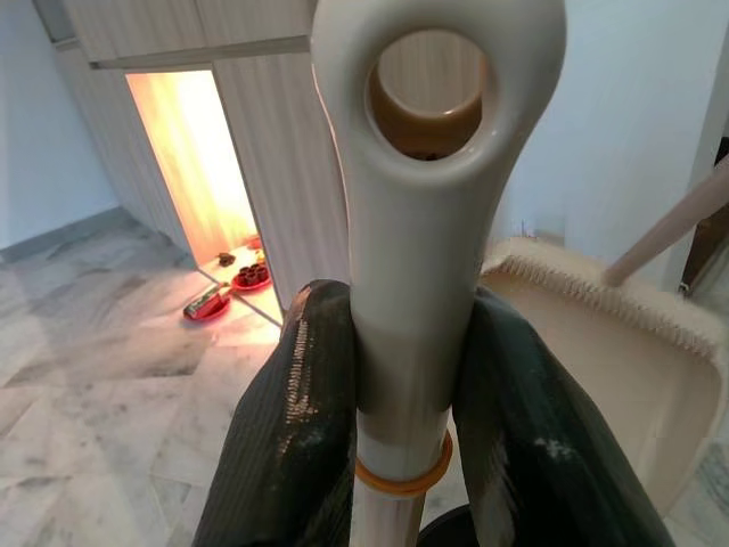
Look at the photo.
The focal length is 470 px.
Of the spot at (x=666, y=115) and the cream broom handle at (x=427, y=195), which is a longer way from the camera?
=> The farther one is the spot at (x=666, y=115).
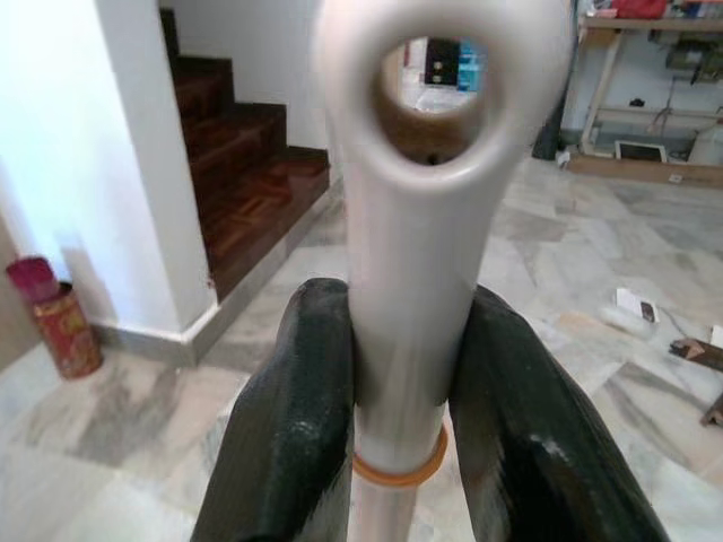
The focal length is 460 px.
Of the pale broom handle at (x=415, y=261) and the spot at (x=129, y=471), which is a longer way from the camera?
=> The farther one is the spot at (x=129, y=471).
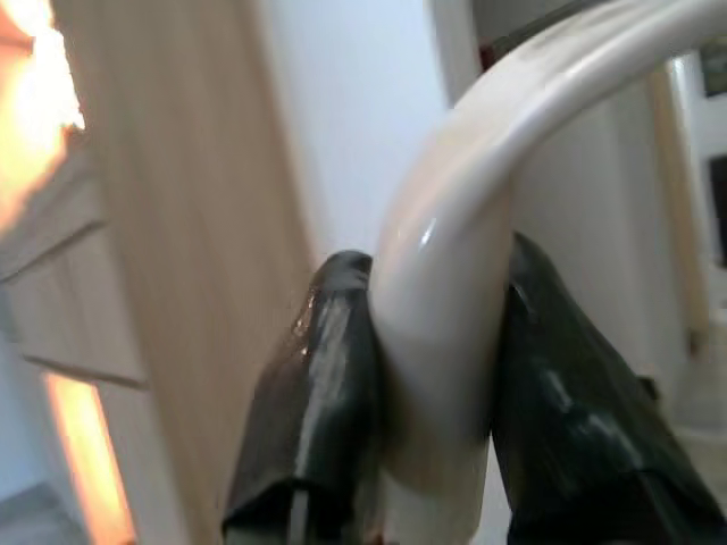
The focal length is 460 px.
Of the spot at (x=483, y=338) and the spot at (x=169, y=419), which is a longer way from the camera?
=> The farther one is the spot at (x=169, y=419).
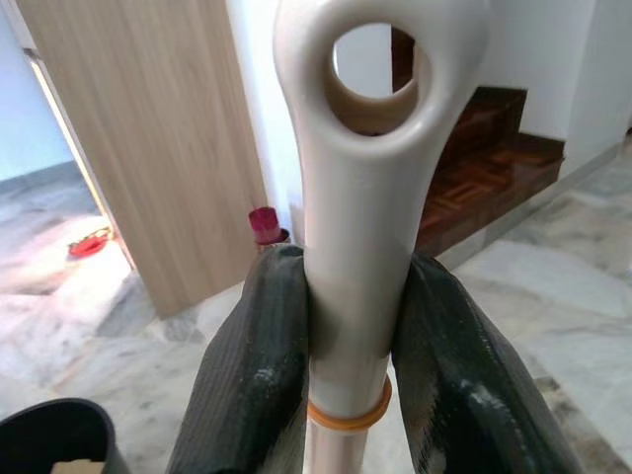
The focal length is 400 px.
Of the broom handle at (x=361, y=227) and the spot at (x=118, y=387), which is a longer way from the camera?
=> The farther one is the spot at (x=118, y=387).
